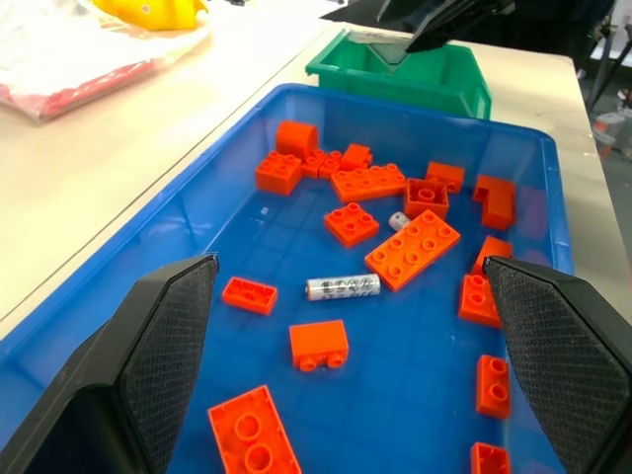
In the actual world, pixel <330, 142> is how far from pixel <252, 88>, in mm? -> around 193 mm
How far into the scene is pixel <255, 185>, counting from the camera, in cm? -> around 32.0 cm
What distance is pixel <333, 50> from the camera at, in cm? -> around 37.8 cm
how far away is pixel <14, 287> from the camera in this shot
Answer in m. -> around 0.249 m
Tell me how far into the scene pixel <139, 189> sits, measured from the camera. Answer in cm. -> around 32.4 cm
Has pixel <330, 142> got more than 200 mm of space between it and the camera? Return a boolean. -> true
